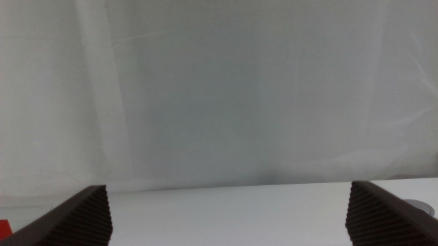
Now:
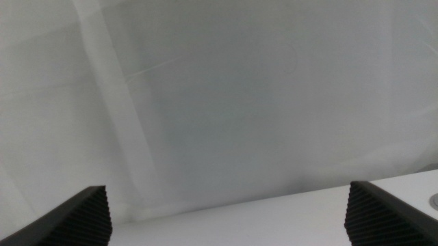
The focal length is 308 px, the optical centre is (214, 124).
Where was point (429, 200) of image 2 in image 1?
hidden
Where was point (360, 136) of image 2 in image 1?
[335, 137]
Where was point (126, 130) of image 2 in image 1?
[105, 96]
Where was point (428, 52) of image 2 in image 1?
[411, 65]
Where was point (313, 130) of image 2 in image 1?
[292, 124]
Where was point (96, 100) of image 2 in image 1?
[78, 60]
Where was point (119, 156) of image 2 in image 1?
[93, 122]
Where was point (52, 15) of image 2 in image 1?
out of view
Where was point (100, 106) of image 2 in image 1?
[82, 67]
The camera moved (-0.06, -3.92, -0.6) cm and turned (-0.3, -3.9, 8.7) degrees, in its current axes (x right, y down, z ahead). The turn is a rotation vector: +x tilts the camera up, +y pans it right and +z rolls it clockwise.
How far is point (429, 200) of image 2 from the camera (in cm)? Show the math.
In image 1: hidden, so can't triangulate
Depth by eye ≈ 48.7 cm
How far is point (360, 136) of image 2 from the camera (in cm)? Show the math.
In image 1: (335, 137)
Lens distortion: small
Without the rotation = (335, 137) rotated by (0.3, 3.9, -8.7) degrees = (360, 115)
Shift in y = 115 - 136 = -21 px
Pixels from centre = 115 - 124 = -9 px
Depth = (focal length · move down - pixels from centre · move ahead) / shift = (308 · (-3.92) - (-9) · (-0.6)) / (-21) = (-1207.36 - 5.4) / (-21) = -1212.76 / (-21) = 57.8 cm
